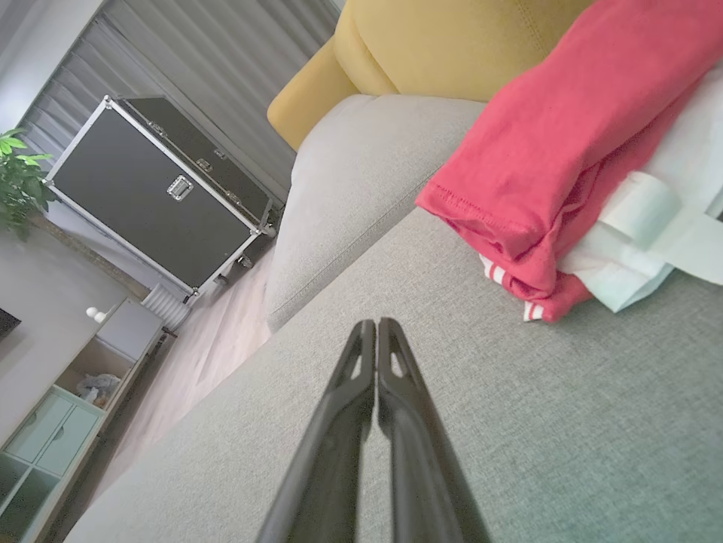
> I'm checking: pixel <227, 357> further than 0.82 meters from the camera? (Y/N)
Y
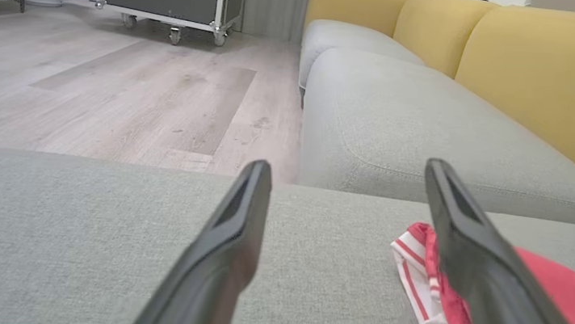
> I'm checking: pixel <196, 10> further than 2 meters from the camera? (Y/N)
Y
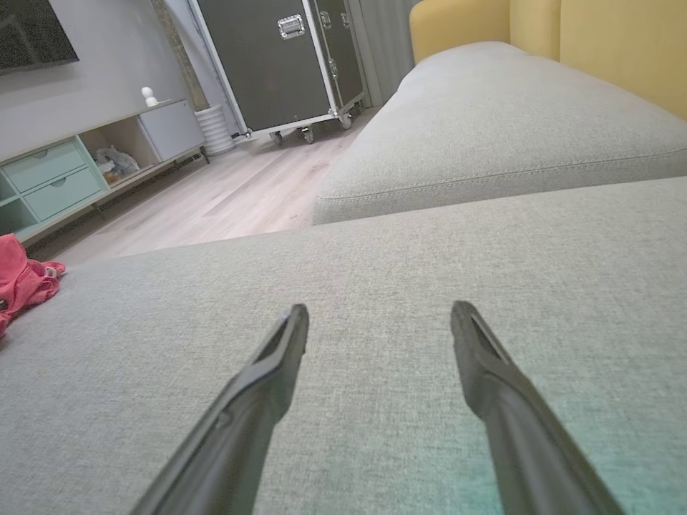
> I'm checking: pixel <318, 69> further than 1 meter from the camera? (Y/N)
Y
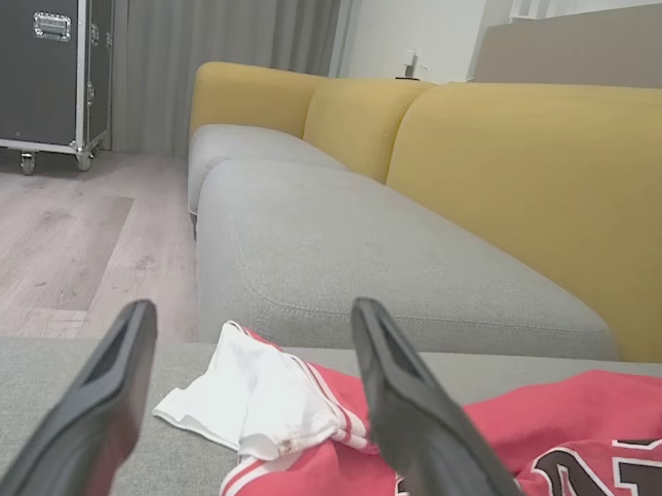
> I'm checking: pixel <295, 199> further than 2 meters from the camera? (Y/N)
N
